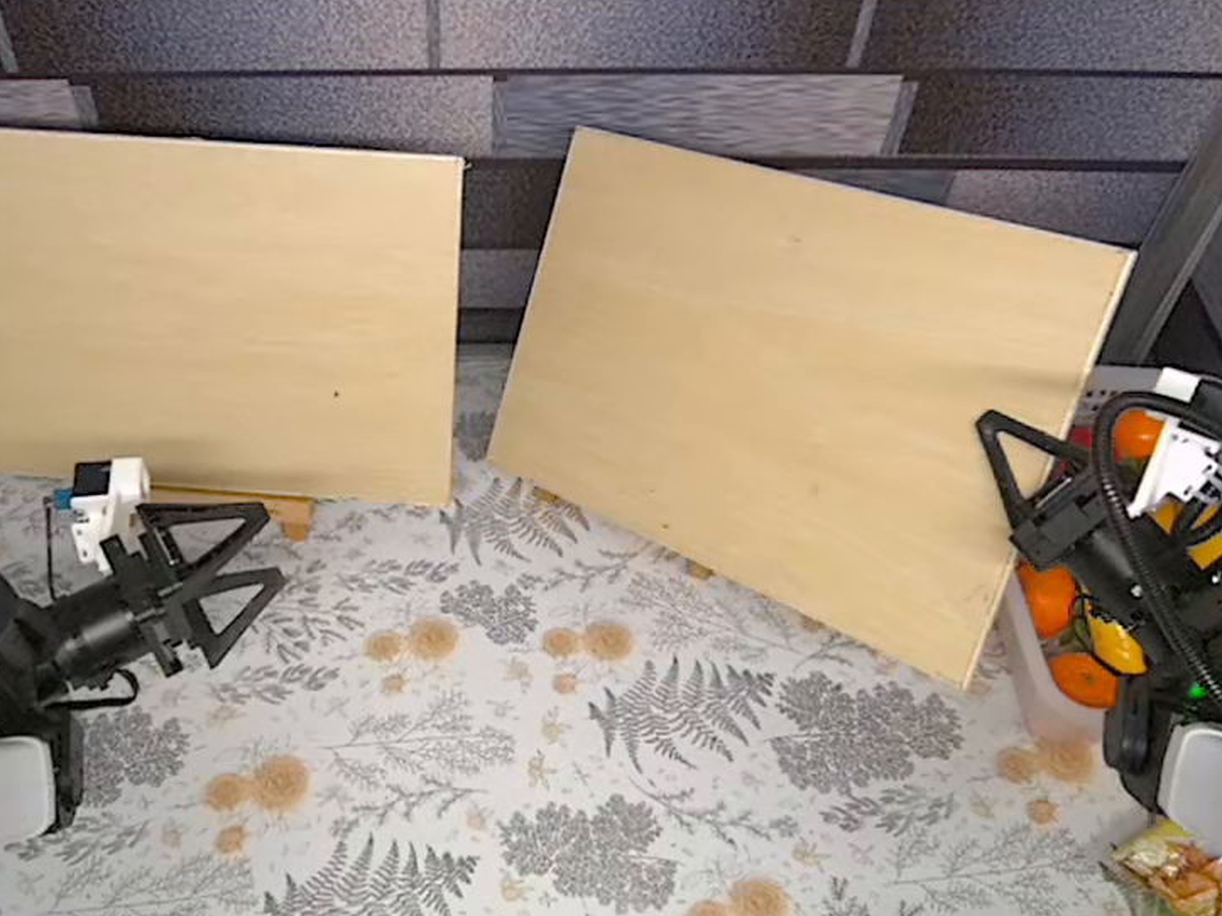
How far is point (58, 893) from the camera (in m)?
0.891
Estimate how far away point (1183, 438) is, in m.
0.724
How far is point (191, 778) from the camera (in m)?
0.945
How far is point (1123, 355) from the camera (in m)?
1.253
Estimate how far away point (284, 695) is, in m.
0.996
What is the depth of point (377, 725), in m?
0.980
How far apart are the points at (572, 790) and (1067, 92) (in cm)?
73.0
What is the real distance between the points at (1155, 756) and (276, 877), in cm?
58.4
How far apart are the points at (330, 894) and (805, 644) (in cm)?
43.6
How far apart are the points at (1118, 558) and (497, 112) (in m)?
0.619
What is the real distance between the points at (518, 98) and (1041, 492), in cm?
54.7
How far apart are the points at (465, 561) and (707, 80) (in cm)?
46.4
